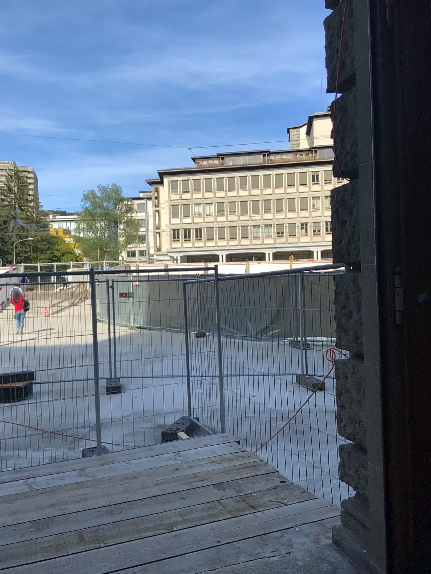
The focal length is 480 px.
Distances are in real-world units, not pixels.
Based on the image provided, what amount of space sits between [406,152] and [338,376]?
1449 mm

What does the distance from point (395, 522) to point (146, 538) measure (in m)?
1.64

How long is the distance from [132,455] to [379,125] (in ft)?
12.3

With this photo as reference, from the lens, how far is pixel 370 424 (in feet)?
8.08

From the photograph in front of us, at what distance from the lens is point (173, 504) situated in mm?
3395

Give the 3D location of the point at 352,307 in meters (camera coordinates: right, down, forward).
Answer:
(0.77, 0.15, 2.69)

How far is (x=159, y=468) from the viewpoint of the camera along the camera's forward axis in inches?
161

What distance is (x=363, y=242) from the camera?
2.45 m

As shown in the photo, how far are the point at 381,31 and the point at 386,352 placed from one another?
4.33ft

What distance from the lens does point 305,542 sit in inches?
112

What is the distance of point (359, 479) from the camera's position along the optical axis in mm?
2604

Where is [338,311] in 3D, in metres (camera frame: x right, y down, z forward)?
(0.74, 0.18, 2.85)

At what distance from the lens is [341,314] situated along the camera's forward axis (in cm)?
282

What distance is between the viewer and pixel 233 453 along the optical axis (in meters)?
4.40

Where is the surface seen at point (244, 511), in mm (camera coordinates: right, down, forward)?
(205, 1569, 3260)

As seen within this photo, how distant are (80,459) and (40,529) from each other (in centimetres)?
132

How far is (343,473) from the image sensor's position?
2.86 meters
